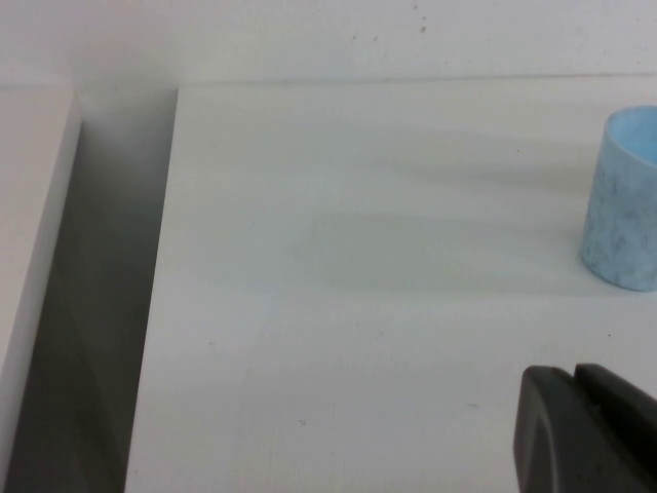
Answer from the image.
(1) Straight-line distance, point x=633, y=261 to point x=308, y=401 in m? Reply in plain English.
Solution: The estimated distance from point x=308, y=401 to point x=633, y=261 is 0.20 m.
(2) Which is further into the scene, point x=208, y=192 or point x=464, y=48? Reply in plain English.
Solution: Between point x=464, y=48 and point x=208, y=192, the one that lies farther from the camera is point x=464, y=48.
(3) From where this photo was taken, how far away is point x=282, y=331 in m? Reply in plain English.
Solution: Along the camera's viewing axis, point x=282, y=331 is 0.34 m out.
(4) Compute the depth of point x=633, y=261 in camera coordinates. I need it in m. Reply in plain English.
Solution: The photo places point x=633, y=261 at a depth of 0.35 m.
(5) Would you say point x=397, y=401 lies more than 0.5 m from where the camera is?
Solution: No.
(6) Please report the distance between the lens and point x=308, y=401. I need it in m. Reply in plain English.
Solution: From where the picture was taken, point x=308, y=401 is about 0.30 m away.
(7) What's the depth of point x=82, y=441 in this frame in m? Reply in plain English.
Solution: The camera sees point x=82, y=441 at a depth of 0.81 m.
